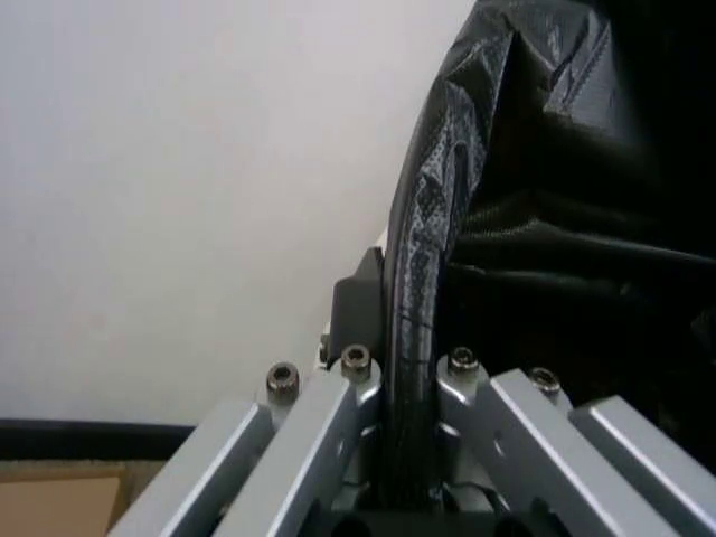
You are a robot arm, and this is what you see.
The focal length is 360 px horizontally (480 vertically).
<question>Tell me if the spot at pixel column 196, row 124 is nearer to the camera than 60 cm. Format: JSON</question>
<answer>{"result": true}</answer>
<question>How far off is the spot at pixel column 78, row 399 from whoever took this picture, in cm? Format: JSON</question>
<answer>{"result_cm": 45.8}</answer>
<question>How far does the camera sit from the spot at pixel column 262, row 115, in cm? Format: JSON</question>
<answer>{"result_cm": 35.8}</answer>
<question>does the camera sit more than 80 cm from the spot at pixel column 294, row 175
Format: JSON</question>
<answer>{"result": false}</answer>
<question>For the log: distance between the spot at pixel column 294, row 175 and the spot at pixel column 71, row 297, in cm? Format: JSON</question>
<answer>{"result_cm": 27.2}</answer>
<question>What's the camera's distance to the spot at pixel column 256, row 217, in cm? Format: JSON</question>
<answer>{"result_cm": 40.1}</answer>
